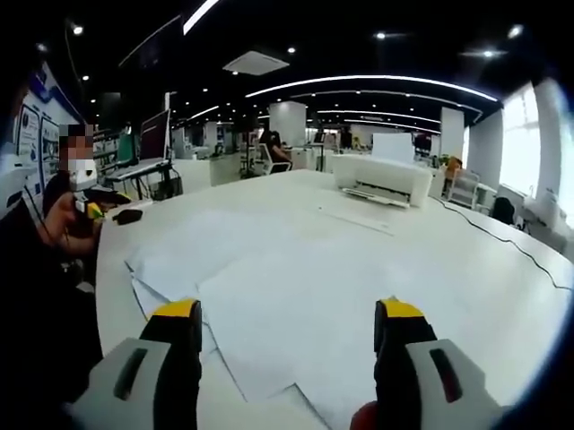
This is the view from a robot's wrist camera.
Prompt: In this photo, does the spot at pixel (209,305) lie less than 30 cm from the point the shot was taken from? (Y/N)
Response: Y

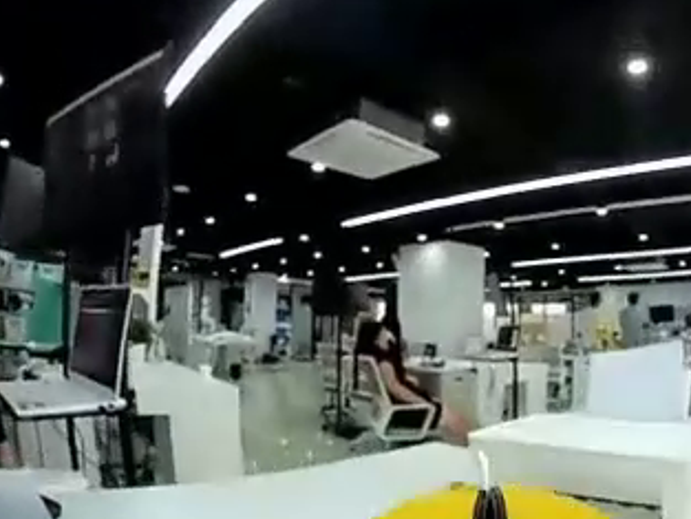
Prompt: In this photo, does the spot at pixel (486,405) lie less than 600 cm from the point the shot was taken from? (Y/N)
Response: Y

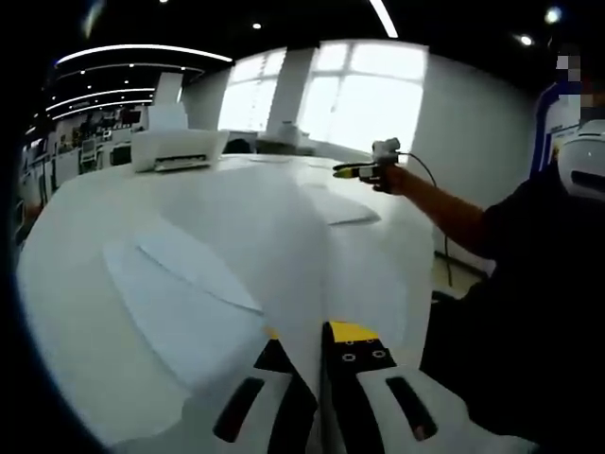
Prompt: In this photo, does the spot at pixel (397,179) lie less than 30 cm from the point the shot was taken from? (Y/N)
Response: N

